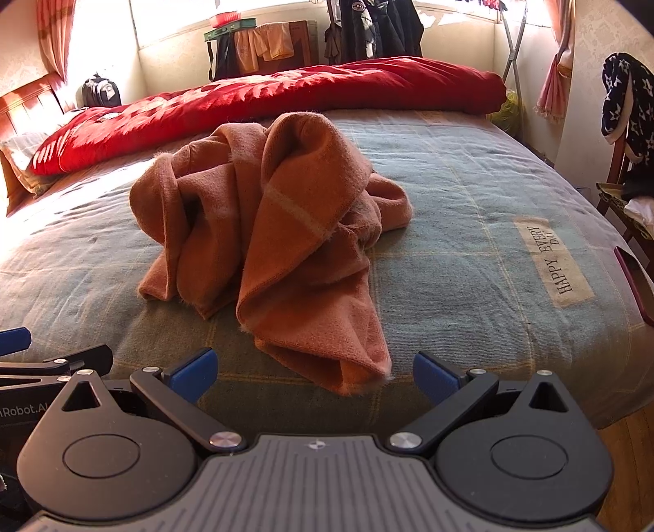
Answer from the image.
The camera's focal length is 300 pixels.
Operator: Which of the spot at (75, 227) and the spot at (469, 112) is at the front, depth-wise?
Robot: spot at (75, 227)
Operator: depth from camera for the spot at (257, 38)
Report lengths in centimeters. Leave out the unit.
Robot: 138.7
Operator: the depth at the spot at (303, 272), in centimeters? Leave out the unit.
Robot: 26.1
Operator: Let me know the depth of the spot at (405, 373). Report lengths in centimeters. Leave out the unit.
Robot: 23.6
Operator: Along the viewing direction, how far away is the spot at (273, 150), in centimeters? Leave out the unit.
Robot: 25.7
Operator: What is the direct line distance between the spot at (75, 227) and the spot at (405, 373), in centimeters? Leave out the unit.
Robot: 67.0
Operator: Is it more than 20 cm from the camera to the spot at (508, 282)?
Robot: Yep
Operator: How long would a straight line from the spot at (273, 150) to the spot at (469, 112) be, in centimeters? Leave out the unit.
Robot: 83.3
